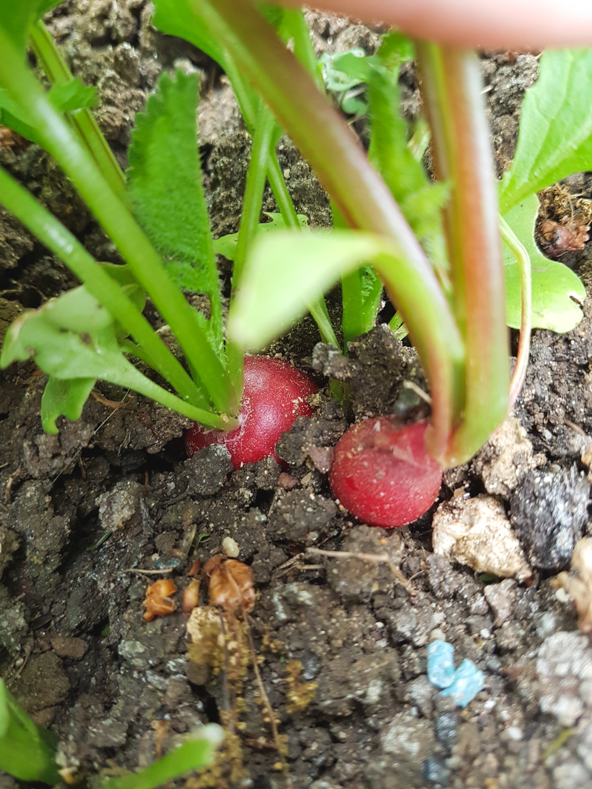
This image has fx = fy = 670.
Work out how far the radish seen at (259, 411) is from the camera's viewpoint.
approx. 14.5 cm
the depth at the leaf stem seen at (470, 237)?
approx. 9.6 cm
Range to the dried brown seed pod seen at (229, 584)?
approx. 12.1 cm
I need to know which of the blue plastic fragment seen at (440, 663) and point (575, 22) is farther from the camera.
the blue plastic fragment seen at (440, 663)
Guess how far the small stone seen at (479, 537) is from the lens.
approx. 12.8 cm
